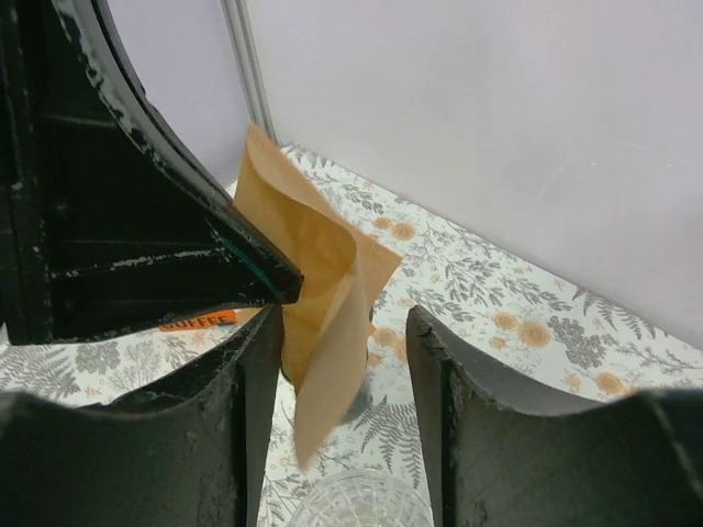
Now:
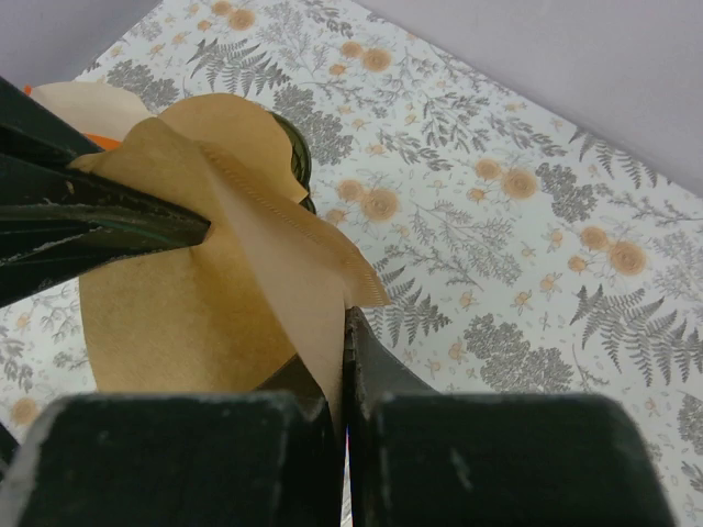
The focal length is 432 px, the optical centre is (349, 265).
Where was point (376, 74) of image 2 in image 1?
[404, 242]
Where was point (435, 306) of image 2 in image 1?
hidden
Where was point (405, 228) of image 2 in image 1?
hidden
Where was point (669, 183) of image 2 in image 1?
[666, 336]
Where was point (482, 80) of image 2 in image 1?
[493, 249]
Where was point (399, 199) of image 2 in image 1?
hidden
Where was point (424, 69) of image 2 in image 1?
[444, 239]
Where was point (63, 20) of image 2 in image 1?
hidden
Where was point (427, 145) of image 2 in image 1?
[451, 300]
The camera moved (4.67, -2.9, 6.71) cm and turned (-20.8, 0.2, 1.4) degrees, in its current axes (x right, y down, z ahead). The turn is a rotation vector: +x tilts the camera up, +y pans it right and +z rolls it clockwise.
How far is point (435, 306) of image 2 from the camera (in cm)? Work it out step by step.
Match in image 1: hidden, so can't triangulate
Depth by eye ≈ 48.4 cm
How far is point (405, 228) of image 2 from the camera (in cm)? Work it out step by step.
Match in image 1: hidden, so can't triangulate
Depth by eye ≈ 51.5 cm
